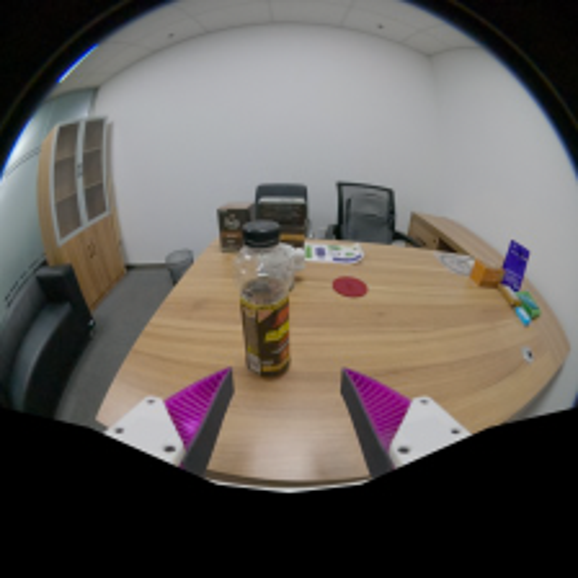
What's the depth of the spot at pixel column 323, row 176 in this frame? The depth is 1.63 meters.
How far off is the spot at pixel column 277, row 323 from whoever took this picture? About 0.28 meters.
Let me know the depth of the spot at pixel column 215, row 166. Roughly 1.60 meters.
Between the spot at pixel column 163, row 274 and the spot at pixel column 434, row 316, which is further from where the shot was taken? The spot at pixel column 163, row 274 is more distant.
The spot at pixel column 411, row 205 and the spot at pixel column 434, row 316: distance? About 1.64 meters.
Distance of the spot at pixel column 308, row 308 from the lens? The depth is 0.48 meters.
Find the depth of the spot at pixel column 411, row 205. 1.69 meters or so.
